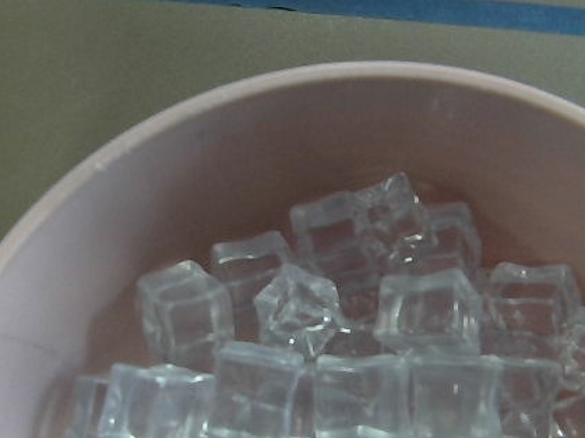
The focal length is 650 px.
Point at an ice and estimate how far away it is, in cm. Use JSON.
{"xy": [184, 303], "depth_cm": 18.5}
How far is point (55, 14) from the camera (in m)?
0.23
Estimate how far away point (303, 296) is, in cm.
18.5
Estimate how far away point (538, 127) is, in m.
0.14
